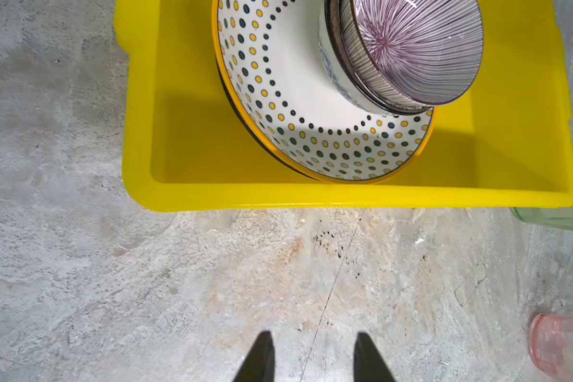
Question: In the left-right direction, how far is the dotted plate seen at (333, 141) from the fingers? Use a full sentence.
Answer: The sideways correction needed to align the end effector with the dotted plate is 2.1 cm to the right.

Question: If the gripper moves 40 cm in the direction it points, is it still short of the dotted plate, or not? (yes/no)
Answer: no

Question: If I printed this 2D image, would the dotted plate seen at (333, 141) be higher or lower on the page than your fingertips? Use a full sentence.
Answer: In the 2D image, the dotted plate seen at (333, 141) appears higher than the fingertips.

